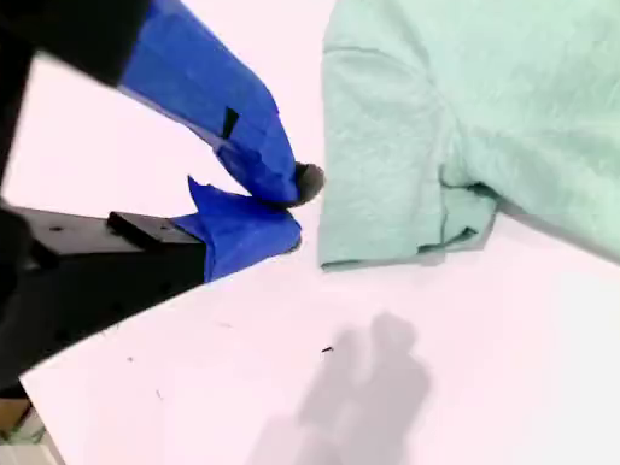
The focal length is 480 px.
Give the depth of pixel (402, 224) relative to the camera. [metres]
0.174 m
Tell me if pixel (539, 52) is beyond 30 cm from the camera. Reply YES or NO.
NO
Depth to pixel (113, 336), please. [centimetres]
24.0 cm
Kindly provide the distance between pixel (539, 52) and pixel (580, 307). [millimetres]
85 mm
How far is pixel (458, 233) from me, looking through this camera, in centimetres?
16.3 cm
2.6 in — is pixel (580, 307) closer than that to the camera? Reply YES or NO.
NO
